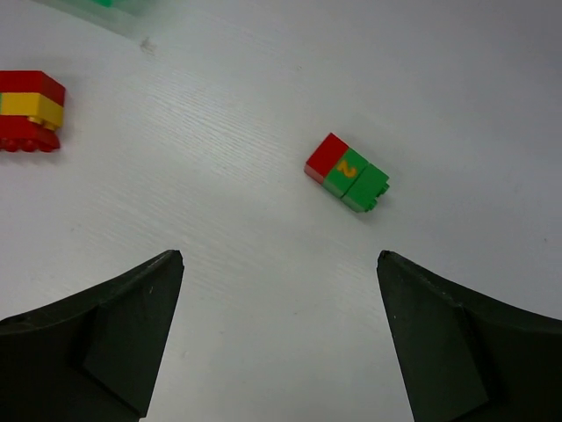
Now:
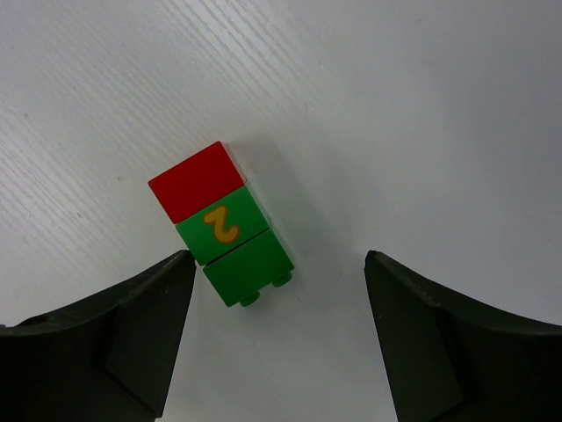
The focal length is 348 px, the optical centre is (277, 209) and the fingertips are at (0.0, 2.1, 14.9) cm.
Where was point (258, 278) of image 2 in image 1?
[373, 190]
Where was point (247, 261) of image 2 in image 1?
[365, 183]
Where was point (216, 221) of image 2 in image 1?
[343, 168]
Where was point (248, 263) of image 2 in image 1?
[365, 184]
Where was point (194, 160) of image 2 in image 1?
[323, 144]
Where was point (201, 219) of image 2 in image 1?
[336, 169]
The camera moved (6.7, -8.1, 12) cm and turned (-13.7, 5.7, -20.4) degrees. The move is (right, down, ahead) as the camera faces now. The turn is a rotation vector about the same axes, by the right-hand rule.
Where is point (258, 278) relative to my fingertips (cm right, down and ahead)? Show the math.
Match in image 1: (373, 190)
Lens distortion: small
With the camera's turn undone = (373, 190) rotated by (13.7, -5.7, 20.4) degrees = (355, 137)
Disparity in y = 137 - 278 = -141 px
Pixels from centre = 137 - 209 = -72 px
Depth = (focal length × move down - pixels from centre × move ahead) / disparity = (348 × (-8.1) - (-72) × 12) / (-141) = (-2818.8 - (-864)) / (-141) = -1954.8 / (-141) = 13.9 cm
Right of the camera = (x - centre x) × depth / focal length = (258 - 277) × 13.9 / 348 = -0.8 cm
Down from the camera = (y - centre y) × depth / focal length = (278 - 209) × 13.9 / 348 = 2.8 cm
Offset = (right, down, depth) - fingertips = (-0.8, 2.8, 13.9) - (0.0, 2.1, 14.9) = (-0.8, 0.7, -1.0) cm
Between the fingers? yes
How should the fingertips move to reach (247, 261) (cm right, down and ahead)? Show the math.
Match in image 1: (365, 183)
Lens distortion: small
With the camera's turn undone = (365, 183) rotated by (13.7, -5.7, 20.4) degrees = (350, 127)
Disparity in y = 127 - 261 = -134 px
Pixels from centre = 127 - 209 = -82 px
Depth = (focal length × move down - pixels from centre × move ahead) / disparity = (348 × (-8.1) - (-82) × 12) / (-134) = (-2818.8 - (-984)) / (-134) = -1834.8 / (-134) = 13.7 cm
Right of the camera = (x - centre x) × depth / focal length = (247 - 277) × 13.7 / 348 = -1.2 cm
Down from the camera = (y - centre y) × depth / focal length = (261 - 209) × 13.7 / 348 = 2.0 cm
Offset = (right, down, depth) - fingertips = (-1.2, 2.0, 13.7) - (0.0, 2.1, 14.9) = (-1.2, -0.1, -1.2) cm
Between the fingers? yes
